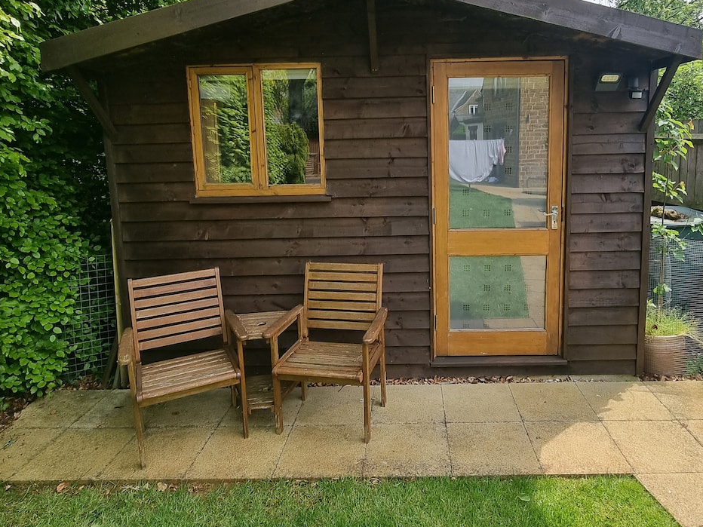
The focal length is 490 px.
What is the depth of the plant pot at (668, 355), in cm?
348.4
